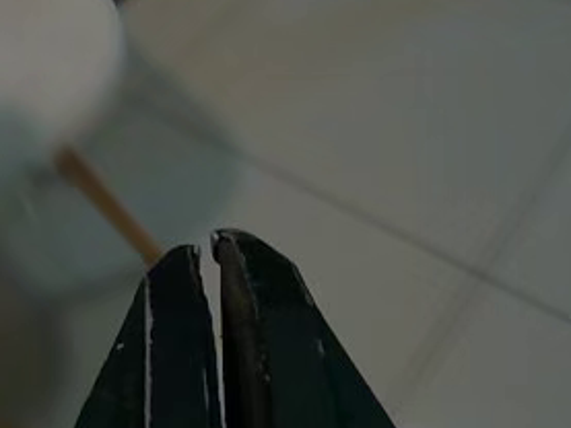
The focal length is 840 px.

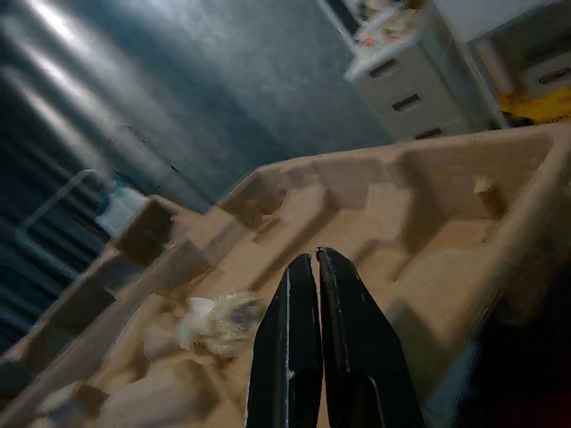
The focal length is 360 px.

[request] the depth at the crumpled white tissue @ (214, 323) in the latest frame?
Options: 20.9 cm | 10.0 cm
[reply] 20.9 cm
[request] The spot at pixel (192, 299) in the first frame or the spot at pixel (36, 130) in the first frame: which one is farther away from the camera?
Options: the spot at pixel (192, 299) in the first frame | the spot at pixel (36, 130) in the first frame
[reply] the spot at pixel (36, 130) in the first frame
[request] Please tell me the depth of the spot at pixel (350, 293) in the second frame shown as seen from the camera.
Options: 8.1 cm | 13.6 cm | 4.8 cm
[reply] 8.1 cm
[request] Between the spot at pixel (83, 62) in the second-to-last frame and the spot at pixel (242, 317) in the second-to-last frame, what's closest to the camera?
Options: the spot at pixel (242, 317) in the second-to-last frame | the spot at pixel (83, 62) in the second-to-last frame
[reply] the spot at pixel (242, 317) in the second-to-last frame
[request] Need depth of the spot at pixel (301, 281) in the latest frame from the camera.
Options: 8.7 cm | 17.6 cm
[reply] 8.7 cm
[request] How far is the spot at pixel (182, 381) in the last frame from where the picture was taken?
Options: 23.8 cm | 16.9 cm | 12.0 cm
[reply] 16.9 cm
